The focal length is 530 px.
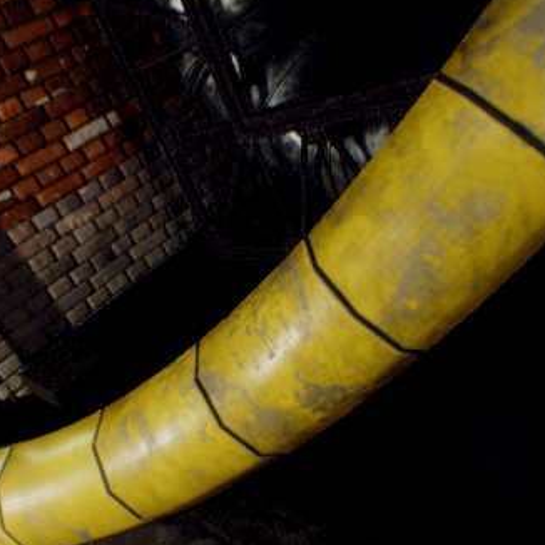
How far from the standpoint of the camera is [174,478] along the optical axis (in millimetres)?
1478

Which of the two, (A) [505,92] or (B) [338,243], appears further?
(B) [338,243]

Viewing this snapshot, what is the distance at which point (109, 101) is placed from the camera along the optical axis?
3263mm

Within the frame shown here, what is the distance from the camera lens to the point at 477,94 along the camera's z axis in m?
1.09

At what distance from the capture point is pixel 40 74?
9.82ft

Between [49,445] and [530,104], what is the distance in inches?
65.0

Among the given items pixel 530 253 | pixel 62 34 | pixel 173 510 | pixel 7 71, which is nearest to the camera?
pixel 530 253

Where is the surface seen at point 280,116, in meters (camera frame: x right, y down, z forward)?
(0.03, -0.59, 2.15)

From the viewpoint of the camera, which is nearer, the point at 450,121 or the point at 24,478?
the point at 450,121

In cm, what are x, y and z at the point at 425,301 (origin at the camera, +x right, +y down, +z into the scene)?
(34, 7, 119)

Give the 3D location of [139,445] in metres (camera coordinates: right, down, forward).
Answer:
(-0.39, 0.51, 1.49)

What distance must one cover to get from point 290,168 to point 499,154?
140 centimetres

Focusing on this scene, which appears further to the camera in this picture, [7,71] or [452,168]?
[7,71]

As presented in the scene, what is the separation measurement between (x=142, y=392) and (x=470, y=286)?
98cm

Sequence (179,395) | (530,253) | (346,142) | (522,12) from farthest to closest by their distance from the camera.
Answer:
(346,142) → (179,395) → (530,253) → (522,12)

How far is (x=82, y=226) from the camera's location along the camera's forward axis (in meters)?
3.17

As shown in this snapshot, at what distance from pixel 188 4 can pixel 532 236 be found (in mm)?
1593

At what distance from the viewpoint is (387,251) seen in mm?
1178

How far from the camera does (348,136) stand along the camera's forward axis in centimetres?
213

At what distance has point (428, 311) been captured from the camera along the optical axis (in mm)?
1203

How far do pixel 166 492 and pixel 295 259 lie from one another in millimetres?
785

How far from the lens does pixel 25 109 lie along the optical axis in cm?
294

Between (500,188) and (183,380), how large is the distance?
3.03ft
